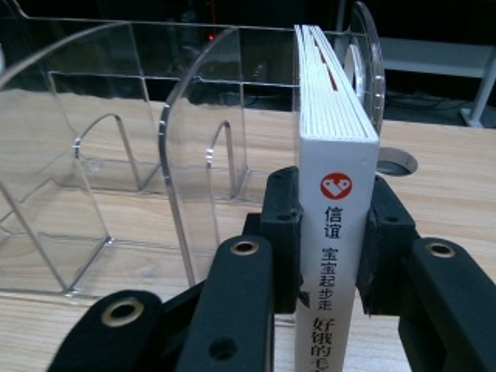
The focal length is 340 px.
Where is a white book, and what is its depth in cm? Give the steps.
Pixel: (338, 141)
Opposite edges: (300, 199), (370, 199)
Size in the image = 370 - 300 = 70 px
True size ≈ 1.6 cm
Distance from the camera = focal length × true size / size in the image = 340 × 1.6 / 70 = 7.8 cm
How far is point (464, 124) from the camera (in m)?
1.735
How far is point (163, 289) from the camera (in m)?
0.210
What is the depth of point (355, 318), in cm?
19.9
